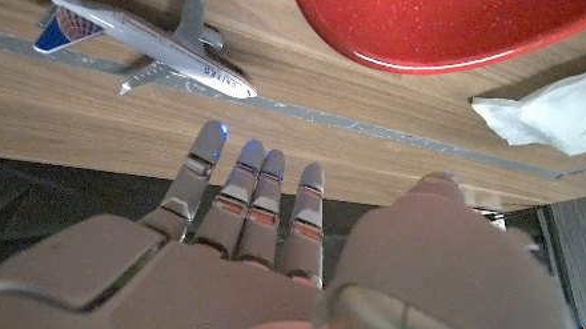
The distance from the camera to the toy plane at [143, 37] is 19.0 cm.
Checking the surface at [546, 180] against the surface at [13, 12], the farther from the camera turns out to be the surface at [546, 180].
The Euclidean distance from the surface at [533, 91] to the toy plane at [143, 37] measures 33.5 cm.
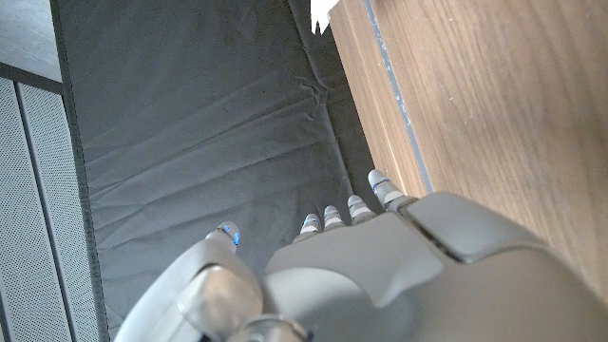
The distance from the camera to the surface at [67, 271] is 105.5 cm.
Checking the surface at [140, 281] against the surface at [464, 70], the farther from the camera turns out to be the surface at [140, 281].
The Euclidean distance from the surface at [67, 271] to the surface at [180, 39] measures 121.5 cm.
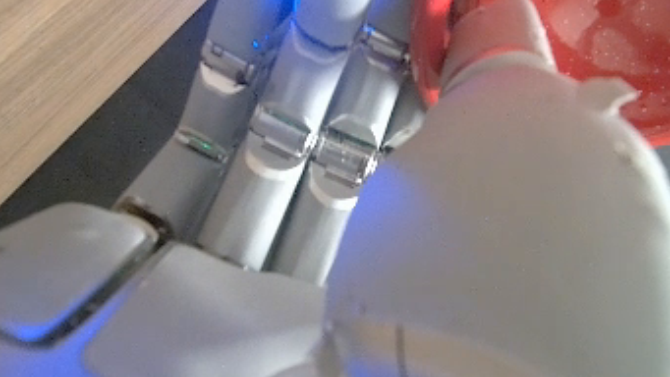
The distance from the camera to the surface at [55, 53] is 29.3 cm.
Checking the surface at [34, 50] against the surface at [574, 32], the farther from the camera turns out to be the surface at [34, 50].
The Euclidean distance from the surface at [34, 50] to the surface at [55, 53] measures 2.2 cm.
